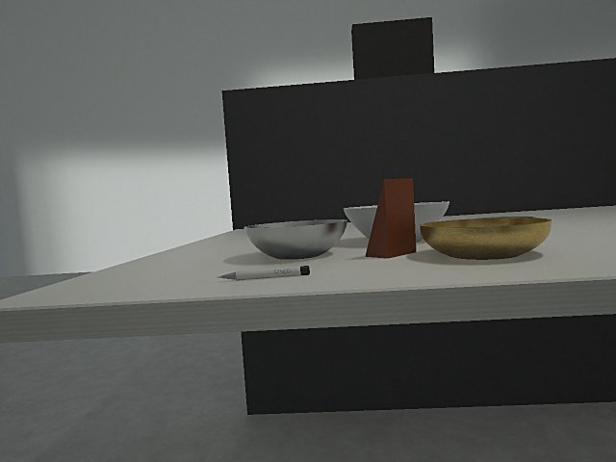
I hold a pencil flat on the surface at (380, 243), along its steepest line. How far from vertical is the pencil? 0 deg
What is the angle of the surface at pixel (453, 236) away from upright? 12 deg
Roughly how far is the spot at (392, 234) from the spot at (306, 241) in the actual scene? 10.3 cm
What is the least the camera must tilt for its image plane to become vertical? 4 deg
